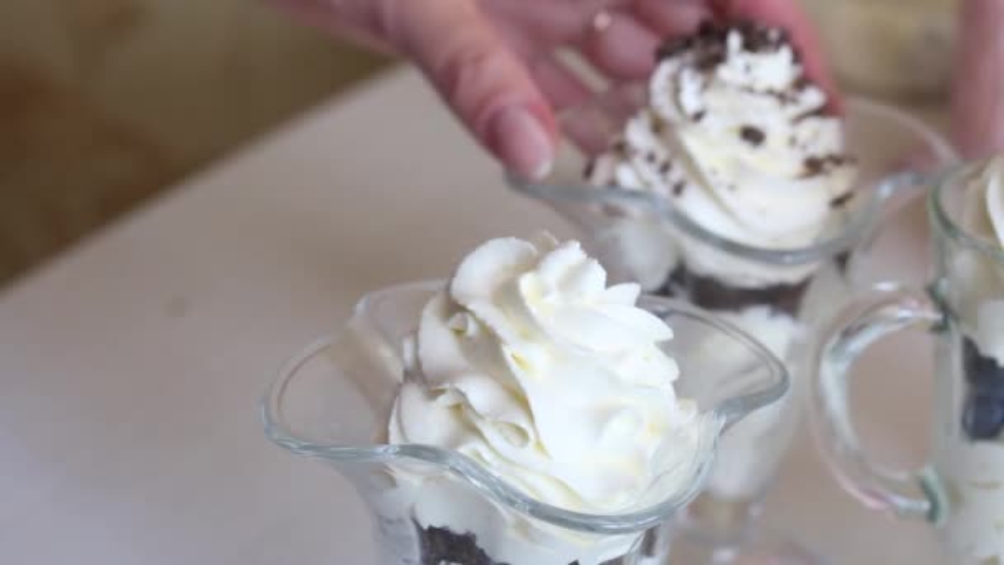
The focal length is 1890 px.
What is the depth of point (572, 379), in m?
0.386
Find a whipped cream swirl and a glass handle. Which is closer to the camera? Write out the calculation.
Whipped cream swirl: at (547, 377), depth ≈ 38.4 cm
Glass handle: at (838, 402), depth ≈ 45.6 cm
Compare the depths: 38.4 < 45.6
Closer to the camera: whipped cream swirl
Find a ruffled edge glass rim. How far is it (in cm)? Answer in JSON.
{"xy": [497, 484], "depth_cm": 37.0}
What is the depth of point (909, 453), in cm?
51.4
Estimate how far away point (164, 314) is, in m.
0.567
